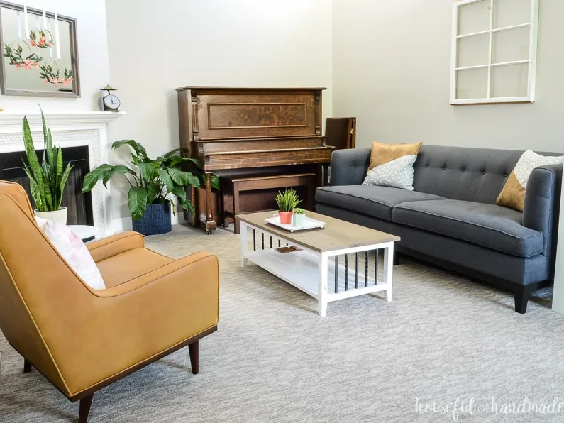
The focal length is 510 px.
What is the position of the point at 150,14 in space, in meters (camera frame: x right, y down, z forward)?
(-1.28, -1.92, 5.02)

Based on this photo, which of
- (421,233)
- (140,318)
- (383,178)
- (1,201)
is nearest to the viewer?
(1,201)

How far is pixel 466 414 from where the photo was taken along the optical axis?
1889mm

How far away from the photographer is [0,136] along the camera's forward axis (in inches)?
145

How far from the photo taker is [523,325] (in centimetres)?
266

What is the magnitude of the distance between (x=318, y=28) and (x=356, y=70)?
0.74 metres

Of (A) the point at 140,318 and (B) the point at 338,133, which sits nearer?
(A) the point at 140,318

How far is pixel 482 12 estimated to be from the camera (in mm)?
4259

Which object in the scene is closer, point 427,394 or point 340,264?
point 427,394

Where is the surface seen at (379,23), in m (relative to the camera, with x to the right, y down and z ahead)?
(1.02, -1.96, 5.39)

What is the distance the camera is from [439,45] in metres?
4.74

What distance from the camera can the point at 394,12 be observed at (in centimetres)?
520

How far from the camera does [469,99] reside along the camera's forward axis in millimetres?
4434

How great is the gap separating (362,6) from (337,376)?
4.55 meters

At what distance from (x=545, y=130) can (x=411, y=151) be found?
1.02m

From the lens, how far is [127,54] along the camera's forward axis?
16.3ft

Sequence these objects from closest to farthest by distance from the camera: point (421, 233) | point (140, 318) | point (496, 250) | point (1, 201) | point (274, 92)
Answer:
1. point (1, 201)
2. point (140, 318)
3. point (496, 250)
4. point (421, 233)
5. point (274, 92)

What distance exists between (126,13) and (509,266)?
13.3 feet

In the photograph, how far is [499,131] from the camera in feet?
13.9

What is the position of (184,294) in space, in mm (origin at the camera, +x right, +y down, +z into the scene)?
(-379, 322, 1987)

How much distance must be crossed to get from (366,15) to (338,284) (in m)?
3.60

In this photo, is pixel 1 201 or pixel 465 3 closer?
pixel 1 201

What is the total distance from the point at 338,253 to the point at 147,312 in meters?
1.22
